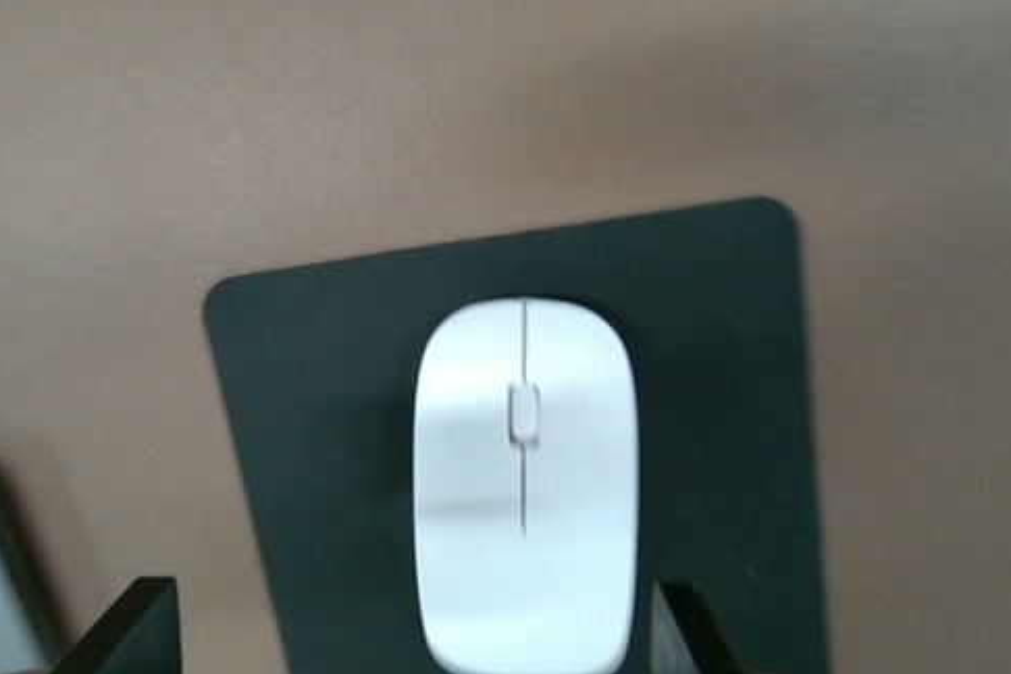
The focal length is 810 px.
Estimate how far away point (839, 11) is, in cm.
19.4
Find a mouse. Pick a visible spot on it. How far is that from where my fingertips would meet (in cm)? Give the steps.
Where the fingertips would meet: pixel (415, 623), depth ≈ 16.4 cm
Mouse: pixel (527, 444), depth ≈ 19.7 cm
Ahead = object depth − fingertip depth = 19.7 − 16.4 = 3.3 cm
Right of the fingertips ≈ 2.5 cm
Down from the fingertips ≈ -3.2 cm
Total distance = √(ahead² + right² + down²) = √(3.3² + 2.5² + (-3.2)²) = 5.2 cm
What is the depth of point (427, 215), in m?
0.213
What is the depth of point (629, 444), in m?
0.198
